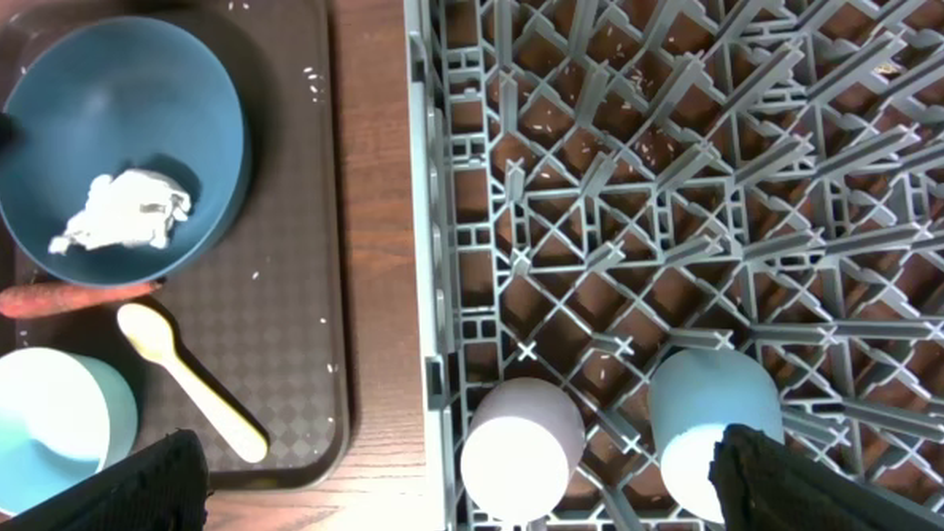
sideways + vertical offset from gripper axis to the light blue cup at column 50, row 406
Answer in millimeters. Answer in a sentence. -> The alignment correction needed for the light blue cup at column 50, row 406 in gripper coordinates is 319 mm left and 186 mm down.
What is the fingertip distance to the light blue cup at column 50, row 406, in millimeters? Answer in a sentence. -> The light blue cup at column 50, row 406 is located 449 mm from the end effector's fingertips.
